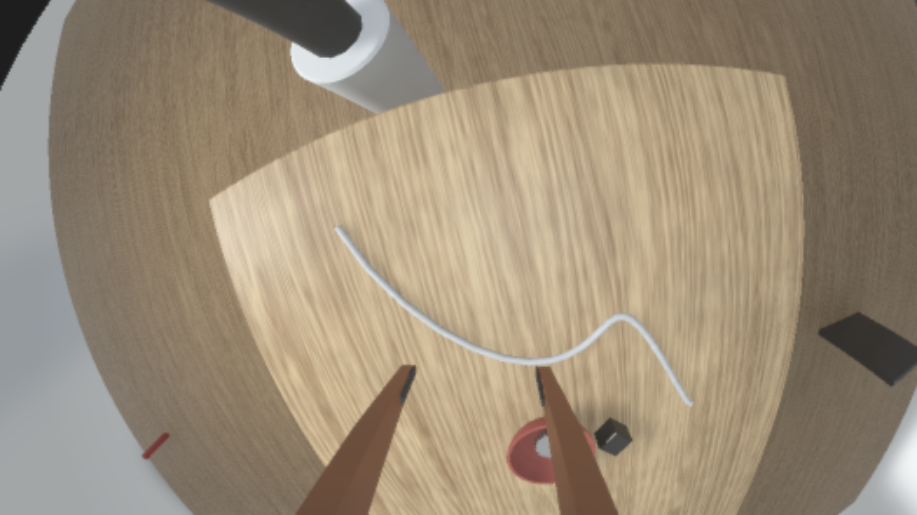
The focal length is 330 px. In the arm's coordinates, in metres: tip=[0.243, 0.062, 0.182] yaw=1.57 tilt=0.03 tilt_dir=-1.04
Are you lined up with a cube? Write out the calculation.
Cube: at (613, 437)
Where the gripper would land: (486, 297)
Gap right in the picture ≈ 0.122 m
Gap up in the picture ≈ -0.131 m
Picture right, in the arm's axes = (cos(yaw), sin(yaw)) = (cos(1.57), sin(1.57)) = (0.001, 1.000)
Picture up, in the arm's axes = (-sin(yaw), cos(yaw)) = (-1.000, 0.001)
Move = gap right × picture right + gap up × picture up = 0.122 × (0.001, 1.000) + (-0.131) × (-1.000, 0.001) = (0.131, 0.122) m
Target = tip + move = (0.243, 0.062) + (0.131, 0.122) = (0.374, 0.184) m
Length of the move = √(0.131² + 0.122²) = 0.179 m
Lined up (within 0.02 m)? 0.179 ≥ 0.02, so no
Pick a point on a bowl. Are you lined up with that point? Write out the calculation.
Bowl: at (530, 456)
Where the gripper would land: (486, 297)
Gap right in the picture ≈ 0.043 m
Gap up in the picture ≈ -0.168 m
Picture right, in the arm's axes = (cos(yaw), sin(yaw)) = (cos(1.57), sin(1.57)) = (0.001, 1.000)
Picture up, in the arm's axes = (-sin(yaw), cos(yaw)) = (-1.000, 0.001)
Move = gap right × picture right + gap up × picture up = 0.043 × (0.001, 1.000) + (-0.168) × (-1.000, 0.001) = (0.168, 0.043) m
Target = tip + move = (0.243, 0.062) + (0.168, 0.043) = (0.411, 0.105) m
Length of the move = √(0.168² + 0.043²) = 0.173 m
Lined up (within 0.02 m)? 0.173 ≥ 0.02, so no
